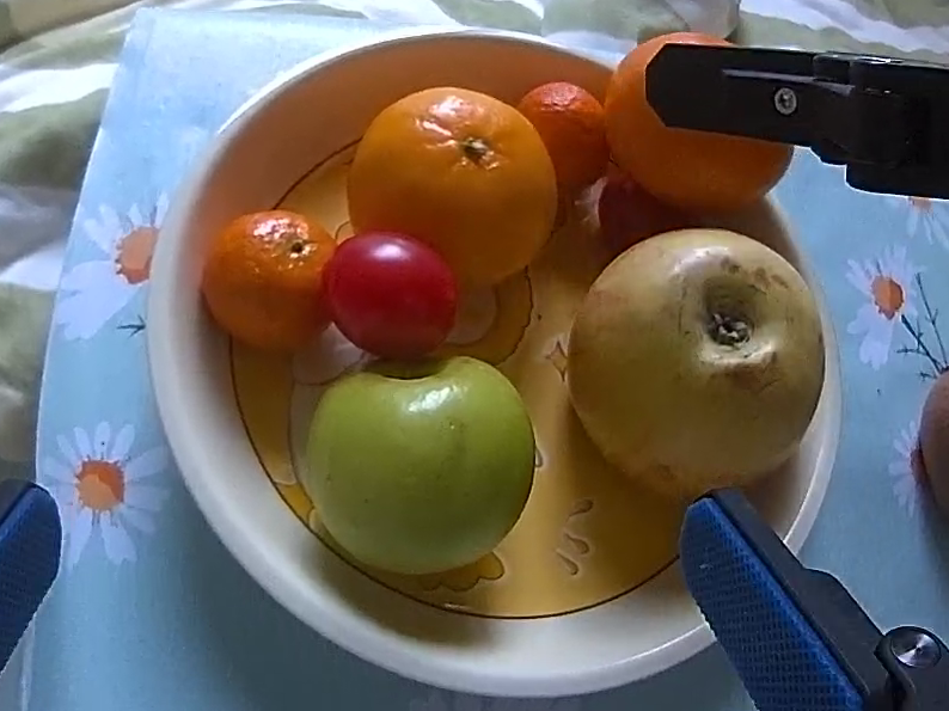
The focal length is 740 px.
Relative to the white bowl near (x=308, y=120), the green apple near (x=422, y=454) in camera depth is closer.
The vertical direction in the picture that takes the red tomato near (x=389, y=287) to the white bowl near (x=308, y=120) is up.
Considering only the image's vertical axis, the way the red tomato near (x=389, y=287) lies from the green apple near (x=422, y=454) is up.
